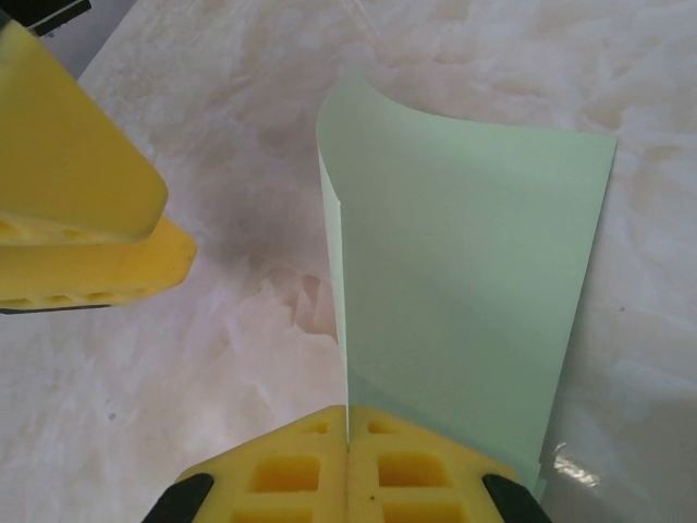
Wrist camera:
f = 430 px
Question: Move the end effector until it points at the folded green paper sheet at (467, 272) — how far in each direction, sideways and vertical?
Answer: 37 millimeters to the right and 12 millimeters up in the gripper's frame.

Question: Distance the end effector must still advance to draw level with the folded green paper sheet?
Answer: Something like 51 millimeters.

